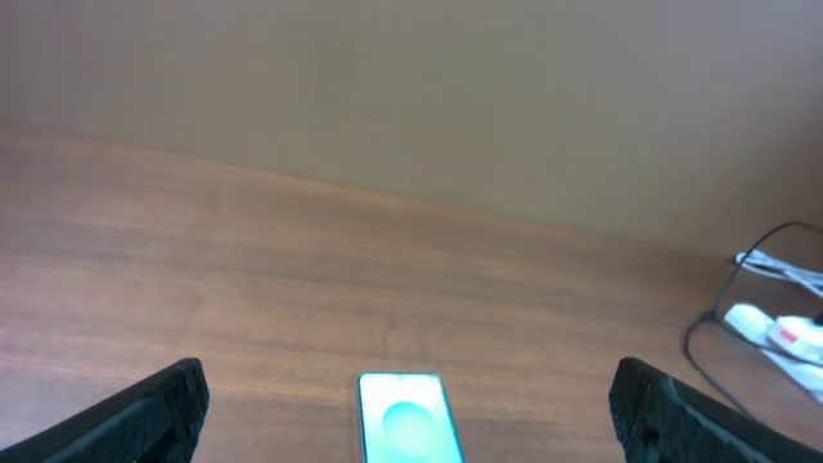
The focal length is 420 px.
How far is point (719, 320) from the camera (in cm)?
57.8
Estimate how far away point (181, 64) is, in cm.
51.8
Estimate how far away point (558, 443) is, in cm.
32.9
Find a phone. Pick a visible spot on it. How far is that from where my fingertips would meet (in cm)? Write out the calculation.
Where the fingertips would meet: pixel (408, 380), depth ≈ 9.5 cm
Phone: pixel (406, 425), depth ≈ 30.0 cm
Forward = object depth - fingertip depth = 30.0 - 9.5 = 20.5 cm
Right of the fingertips ≈ -0.3 cm
Down from the fingertips ≈ 10.5 cm
Distance = √(forward² + right² + down²) = √(20.5² + (-0.3)² + 10.5²) = 23.0 cm
